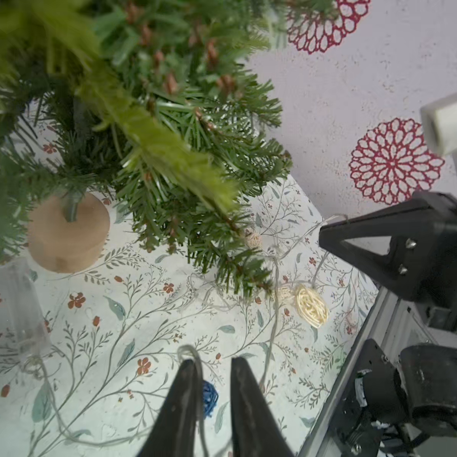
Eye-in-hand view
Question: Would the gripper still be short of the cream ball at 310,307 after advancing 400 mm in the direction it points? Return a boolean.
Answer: false

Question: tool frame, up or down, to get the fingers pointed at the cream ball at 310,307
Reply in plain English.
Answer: For pointing at the cream ball at 310,307, the required vertical shift in gripper coordinates is down.

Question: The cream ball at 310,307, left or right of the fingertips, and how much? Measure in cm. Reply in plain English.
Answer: Measured left/right from the fingertips, the cream ball at 310,307 sits 15.4 cm to the right.

